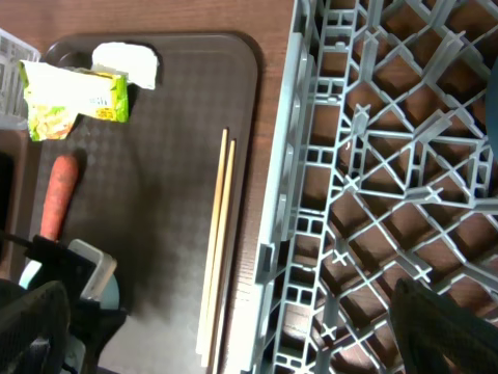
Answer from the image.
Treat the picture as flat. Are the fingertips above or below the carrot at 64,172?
below
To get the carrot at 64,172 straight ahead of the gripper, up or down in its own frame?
down
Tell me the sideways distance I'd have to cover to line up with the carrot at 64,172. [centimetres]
20.4 cm left
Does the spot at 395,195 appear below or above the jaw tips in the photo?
above
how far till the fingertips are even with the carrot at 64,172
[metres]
0.298 m
